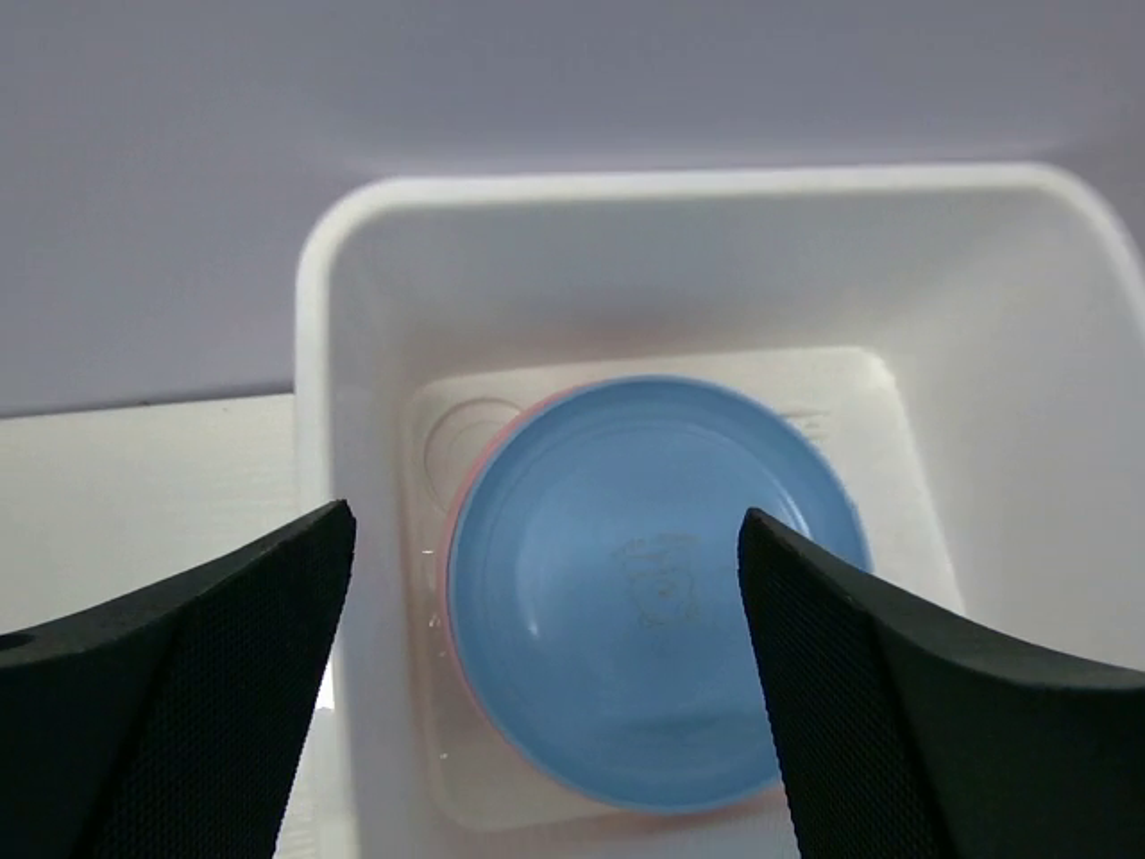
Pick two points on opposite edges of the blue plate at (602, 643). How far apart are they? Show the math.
True size ≈ 19.9 cm
Opposite edges: (562, 781), (725, 391)
Apparent size = √((725 − 562)² + (781 − 391)²) = 423 px
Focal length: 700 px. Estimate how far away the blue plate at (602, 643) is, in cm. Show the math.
Distance = focal length × true size ÷ apparent size = 700 × 19.9 ÷ 423 = 32.9 cm
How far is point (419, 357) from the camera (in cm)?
35.5
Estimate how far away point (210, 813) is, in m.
0.092
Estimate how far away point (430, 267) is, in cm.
28.9
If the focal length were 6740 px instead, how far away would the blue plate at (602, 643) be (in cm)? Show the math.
Distance = focal length × true size ÷ apparent size = 6740 × 19.9 ÷ 423 = 317.1 cm
